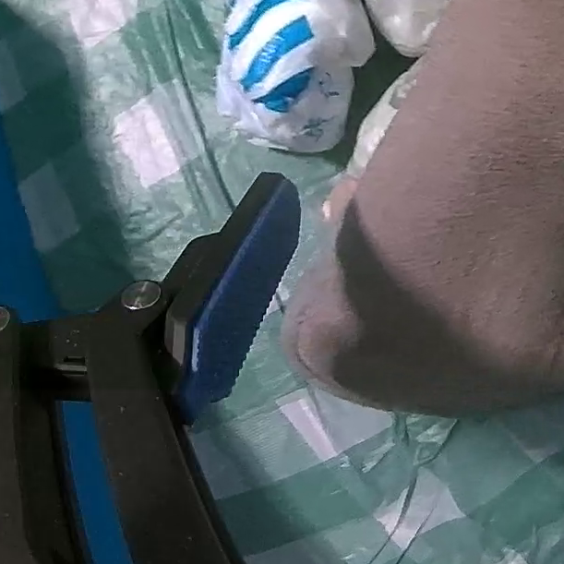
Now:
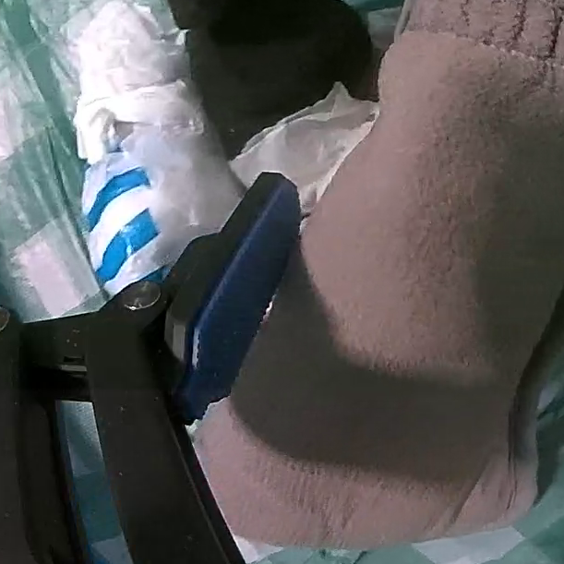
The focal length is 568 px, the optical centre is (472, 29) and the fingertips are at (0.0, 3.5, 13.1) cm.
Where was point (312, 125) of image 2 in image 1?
out of view
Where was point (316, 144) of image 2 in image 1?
out of view
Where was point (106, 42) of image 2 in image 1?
out of view
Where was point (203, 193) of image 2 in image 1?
[352, 14]
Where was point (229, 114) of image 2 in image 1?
out of view
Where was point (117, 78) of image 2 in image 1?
out of view
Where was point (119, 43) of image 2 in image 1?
out of view
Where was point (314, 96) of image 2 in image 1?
out of view
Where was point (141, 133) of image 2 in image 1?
out of view
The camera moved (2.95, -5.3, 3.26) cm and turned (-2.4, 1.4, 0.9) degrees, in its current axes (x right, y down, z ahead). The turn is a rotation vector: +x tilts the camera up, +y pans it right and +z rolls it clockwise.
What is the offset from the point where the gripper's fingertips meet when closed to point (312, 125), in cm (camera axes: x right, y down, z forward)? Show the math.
Match in image 1: out of view, so can't triangulate
Depth ~ 13.7 cm
Right of the camera ~ -4.0 cm
Down from the camera ~ 2.4 cm
From the fingertips = (right, down, depth) - fingertips = (-4.0, 2.4, 13.7) - (0.0, 3.5, 13.1) = (-4.0, -1.1, 0.6) cm
Would the fingertips close on that exact spot? maybe
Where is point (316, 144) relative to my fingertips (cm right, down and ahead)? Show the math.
Match in image 1: out of view, so can't triangulate
Depth ~ 13.8 cm
Right of the camera ~ -4.0 cm
Down from the camera ~ 2.9 cm
From the fingertips = (right, down, depth) - fingertips = (-4.0, 2.9, 13.8) - (0.0, 3.5, 13.1) = (-4.0, -0.6, 0.7) cm
Would the fingertips close on that exact spot? maybe
